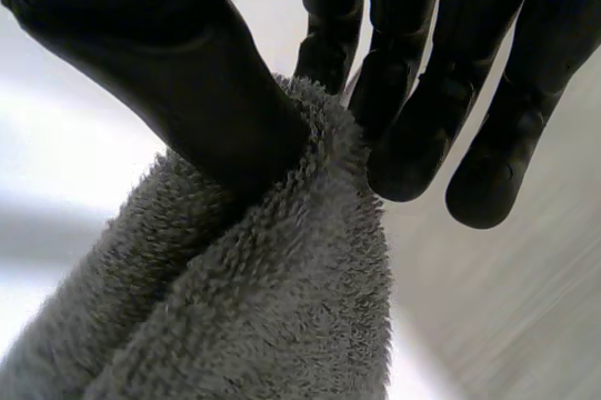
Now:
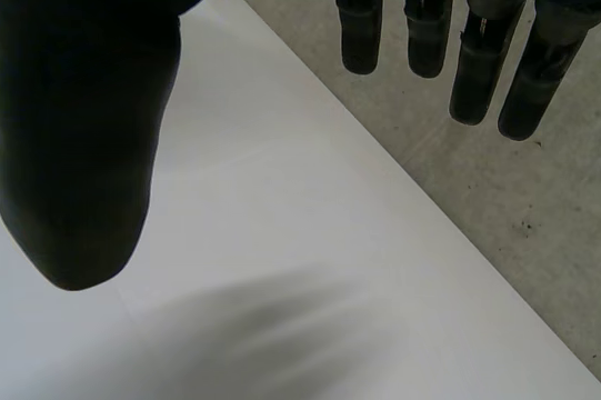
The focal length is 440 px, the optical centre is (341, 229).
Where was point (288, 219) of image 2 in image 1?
out of view
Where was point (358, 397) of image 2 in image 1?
out of view
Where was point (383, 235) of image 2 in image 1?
out of view
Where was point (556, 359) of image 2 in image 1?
out of view
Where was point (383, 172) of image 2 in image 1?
out of view
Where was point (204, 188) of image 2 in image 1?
out of view
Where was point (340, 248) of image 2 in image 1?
out of view
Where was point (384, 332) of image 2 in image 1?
out of view
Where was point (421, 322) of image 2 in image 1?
out of view
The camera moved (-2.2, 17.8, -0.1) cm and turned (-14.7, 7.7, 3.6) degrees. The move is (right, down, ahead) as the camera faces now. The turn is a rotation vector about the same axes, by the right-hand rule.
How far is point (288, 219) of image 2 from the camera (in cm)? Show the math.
Match in image 1: out of view, so can't triangulate
Depth by eye ≈ 38.1 cm
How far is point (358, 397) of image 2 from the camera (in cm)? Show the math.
Match in image 1: out of view, so can't triangulate
Depth by eye ≈ 28.4 cm
